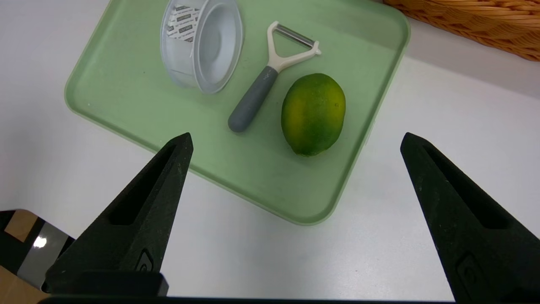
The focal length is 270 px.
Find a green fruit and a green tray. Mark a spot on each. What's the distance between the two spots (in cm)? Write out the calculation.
Green fruit: at (314, 102), depth ≈ 25.4 cm
Green tray: at (122, 93), depth ≈ 36.0 cm
Gap across the image ≈ 23.8 cm
Depth gap = 36.0 - 25.4 = 10.6 cm
Straight-line distance = sqrt(gap across the image^2 + depth gap^2) = sqrt(23.8^2 + 10.6^2) = 26.1 cm
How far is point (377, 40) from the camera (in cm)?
31.9
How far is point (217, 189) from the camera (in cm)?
32.3
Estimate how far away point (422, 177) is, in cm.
10.1
